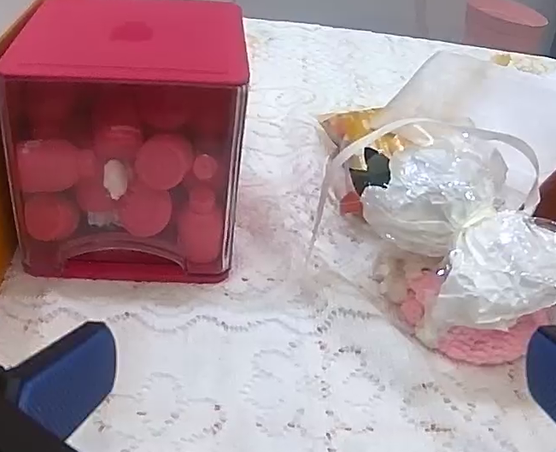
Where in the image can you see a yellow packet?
[363, 125]

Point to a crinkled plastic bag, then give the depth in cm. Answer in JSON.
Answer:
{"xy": [469, 224], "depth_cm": 29.9}

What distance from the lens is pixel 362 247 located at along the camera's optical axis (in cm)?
37.8

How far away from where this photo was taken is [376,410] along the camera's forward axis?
0.959 ft

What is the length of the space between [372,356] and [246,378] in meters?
0.065

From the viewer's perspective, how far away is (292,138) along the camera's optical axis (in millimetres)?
472

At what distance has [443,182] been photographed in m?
0.306

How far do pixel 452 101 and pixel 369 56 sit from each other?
246mm

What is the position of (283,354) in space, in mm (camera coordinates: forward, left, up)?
(319, -3, -65)

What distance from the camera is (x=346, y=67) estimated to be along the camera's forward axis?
0.593 m

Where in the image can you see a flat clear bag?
[513,102]

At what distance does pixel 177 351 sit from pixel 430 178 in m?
0.153

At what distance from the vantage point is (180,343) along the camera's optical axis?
0.319m

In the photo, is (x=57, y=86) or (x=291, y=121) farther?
(x=291, y=121)

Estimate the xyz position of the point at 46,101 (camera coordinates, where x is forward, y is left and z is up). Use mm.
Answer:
(283, 110, 57)

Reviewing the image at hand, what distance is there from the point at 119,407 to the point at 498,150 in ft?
0.787

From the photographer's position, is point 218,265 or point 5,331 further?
point 218,265

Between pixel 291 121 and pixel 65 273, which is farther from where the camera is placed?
pixel 291 121

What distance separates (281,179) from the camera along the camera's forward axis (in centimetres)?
42.4

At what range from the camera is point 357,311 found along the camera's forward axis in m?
0.341
